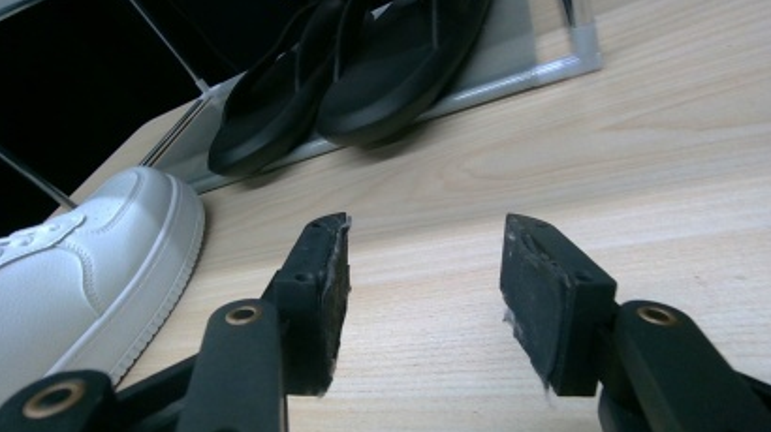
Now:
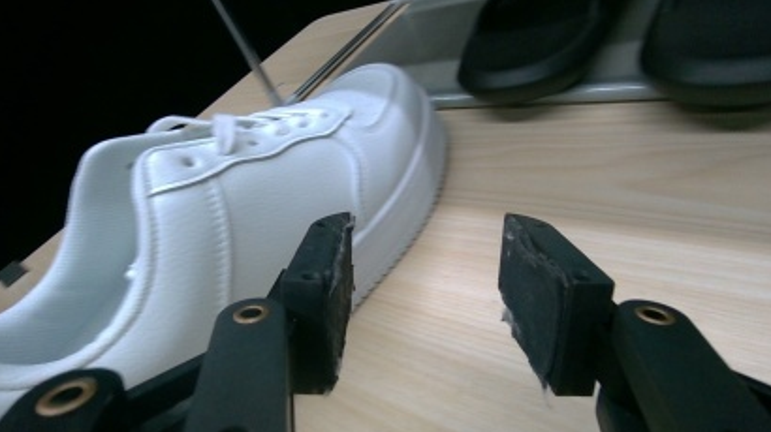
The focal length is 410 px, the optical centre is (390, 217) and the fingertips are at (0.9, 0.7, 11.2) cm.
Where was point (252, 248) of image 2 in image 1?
out of view
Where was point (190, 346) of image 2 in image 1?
out of view
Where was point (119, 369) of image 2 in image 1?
out of view
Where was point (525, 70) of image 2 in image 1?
[244, 146]
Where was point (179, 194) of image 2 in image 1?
out of view
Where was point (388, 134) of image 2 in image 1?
[121, 229]
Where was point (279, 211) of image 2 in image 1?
out of view
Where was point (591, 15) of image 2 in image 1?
[296, 90]
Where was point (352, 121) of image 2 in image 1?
[83, 227]
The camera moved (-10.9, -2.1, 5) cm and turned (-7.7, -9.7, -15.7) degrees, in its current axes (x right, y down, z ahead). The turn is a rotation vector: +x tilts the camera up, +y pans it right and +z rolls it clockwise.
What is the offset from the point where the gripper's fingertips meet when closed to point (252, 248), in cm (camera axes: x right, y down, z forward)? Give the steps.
Same point in image 1: out of view, so can't triangulate
Depth ~ 15.2 cm
Right of the camera = (x - centre x) * depth / focal length = (252 - 390) * 15.2 / 410 = -5.1 cm
Down from the camera = (y - centre y) * depth / focal length = (248 - 217) * 15.2 / 410 = 1.1 cm
Offset = (right, down, depth) - fingertips = (-5.1, 1.1, 15.2) - (0.9, 0.7, 11.2) = (-6.0, 0.4, 4.0) cm
Would closing now pinch that exact spot? no
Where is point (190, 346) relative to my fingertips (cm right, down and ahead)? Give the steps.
Same point in image 1: out of view, so can't triangulate
Depth ~ 13.7 cm
Right of the camera = (x - centre x) * depth / focal length = (190 - 390) * 13.7 / 410 = -6.7 cm
Down from the camera = (y - centre y) * depth / focal length = (346 - 217) * 13.7 / 410 = 4.3 cm
Offset = (right, down, depth) - fingertips = (-6.7, 4.3, 13.7) - (0.9, 0.7, 11.2) = (-7.6, 3.6, 2.5) cm
Would closing now pinch that exact spot? no
